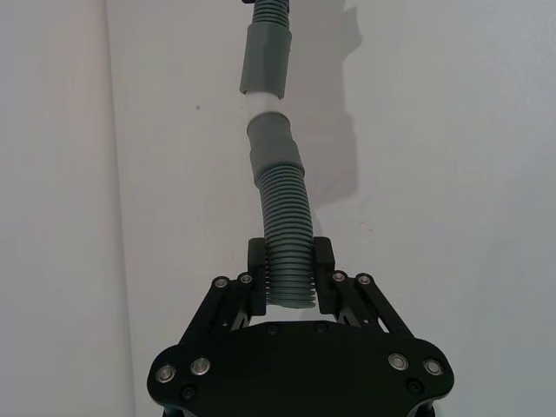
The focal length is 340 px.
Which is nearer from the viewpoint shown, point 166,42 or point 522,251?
point 522,251

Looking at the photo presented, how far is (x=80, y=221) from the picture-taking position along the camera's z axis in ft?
1.275

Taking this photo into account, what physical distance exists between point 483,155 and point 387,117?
66 millimetres

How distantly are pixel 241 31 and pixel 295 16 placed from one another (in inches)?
2.13

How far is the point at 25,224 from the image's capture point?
35.2 centimetres

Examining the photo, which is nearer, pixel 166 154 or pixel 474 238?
pixel 474 238

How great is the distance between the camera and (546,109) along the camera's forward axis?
19.4 centimetres

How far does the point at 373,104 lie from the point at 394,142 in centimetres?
3.3

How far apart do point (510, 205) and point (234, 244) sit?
19.3 cm

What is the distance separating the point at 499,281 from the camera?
191 millimetres

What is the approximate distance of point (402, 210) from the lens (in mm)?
221

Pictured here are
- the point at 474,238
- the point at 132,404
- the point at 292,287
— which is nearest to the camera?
the point at 292,287

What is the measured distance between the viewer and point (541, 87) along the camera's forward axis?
0.644 ft

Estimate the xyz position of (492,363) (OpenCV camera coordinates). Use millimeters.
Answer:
(119, 85, 187)

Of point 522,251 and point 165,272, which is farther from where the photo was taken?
point 165,272

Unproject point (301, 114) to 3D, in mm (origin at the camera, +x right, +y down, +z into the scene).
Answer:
(20, -75, 270)

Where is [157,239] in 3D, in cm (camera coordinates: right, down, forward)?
(-11.4, 2.8, 32.7)

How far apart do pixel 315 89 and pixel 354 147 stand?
59 millimetres

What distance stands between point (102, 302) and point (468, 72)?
0.375 m

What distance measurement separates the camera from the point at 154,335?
30.7cm

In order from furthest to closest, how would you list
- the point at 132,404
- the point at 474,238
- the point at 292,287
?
the point at 132,404
the point at 474,238
the point at 292,287

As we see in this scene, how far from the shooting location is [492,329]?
190 millimetres

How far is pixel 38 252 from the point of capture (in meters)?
0.357
